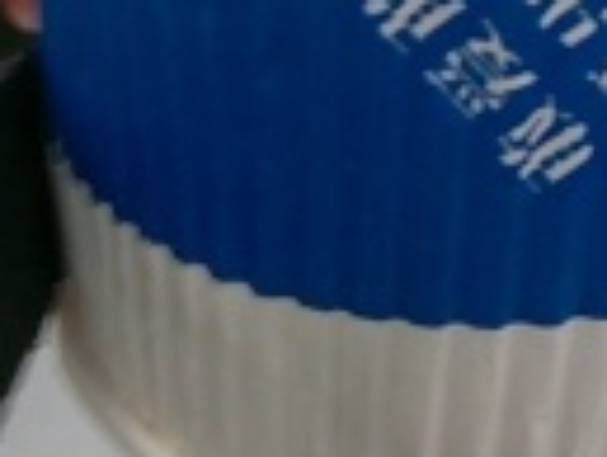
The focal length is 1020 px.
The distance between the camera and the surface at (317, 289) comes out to 8 cm.
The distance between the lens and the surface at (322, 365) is 8 cm.
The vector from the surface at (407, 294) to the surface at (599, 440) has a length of 2 cm.
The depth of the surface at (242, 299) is 8 cm.
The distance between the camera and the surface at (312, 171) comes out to 7 cm.
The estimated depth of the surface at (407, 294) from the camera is 7 cm.
